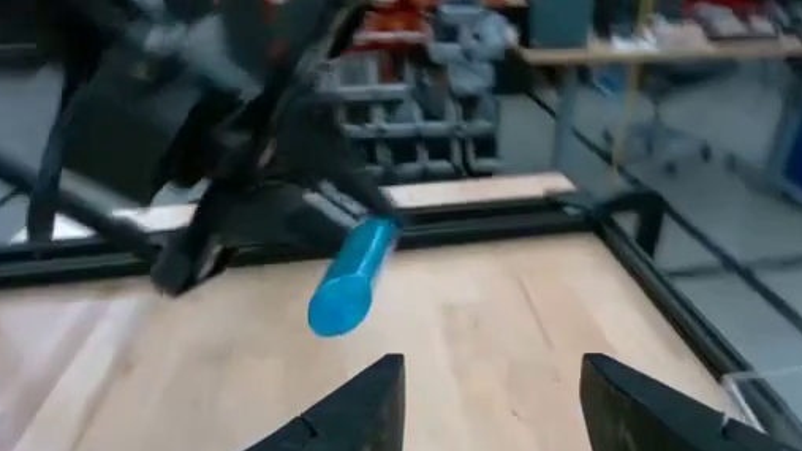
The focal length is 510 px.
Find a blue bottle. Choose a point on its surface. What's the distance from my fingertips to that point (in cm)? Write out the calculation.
Where the fingertips would meet: at (493, 373), depth: about 10.9 cm
Blue bottle: at (340, 299), depth: about 22.1 cm
Forward = object depth - fingertip depth = 22.1 - 10.9 = 11.2 cm
Right of the fingertips: about -5.5 cm
Down from the fingertips: about -1.3 cm
Distance = sqrt(forward^2 + right^2 + down^2) = sqrt(11.2^2 + (-5.5)^2 + (-1.3)^2) = 12.5 cm
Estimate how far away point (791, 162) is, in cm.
267.4
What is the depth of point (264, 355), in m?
0.454
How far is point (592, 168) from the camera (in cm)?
296.7
